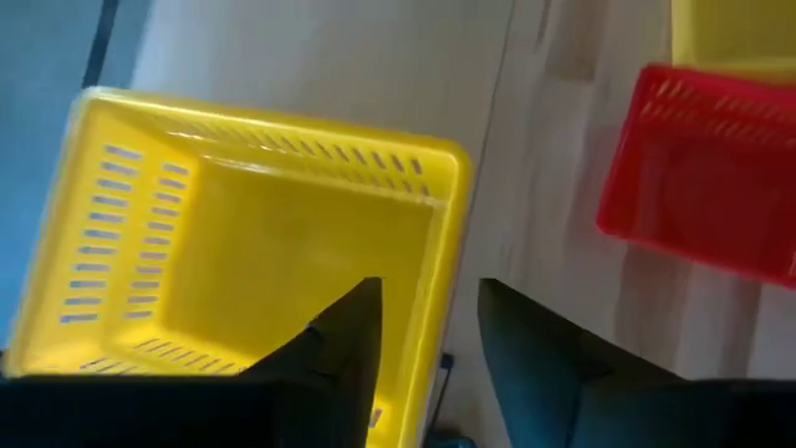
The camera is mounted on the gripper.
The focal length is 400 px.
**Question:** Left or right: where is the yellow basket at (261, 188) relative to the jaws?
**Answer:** left

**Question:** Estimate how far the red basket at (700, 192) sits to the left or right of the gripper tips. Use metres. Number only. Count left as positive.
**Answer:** -0.208

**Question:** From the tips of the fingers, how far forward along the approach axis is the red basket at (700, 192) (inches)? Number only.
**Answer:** 7.3

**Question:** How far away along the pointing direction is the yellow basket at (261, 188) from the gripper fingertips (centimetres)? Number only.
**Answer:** 9.8

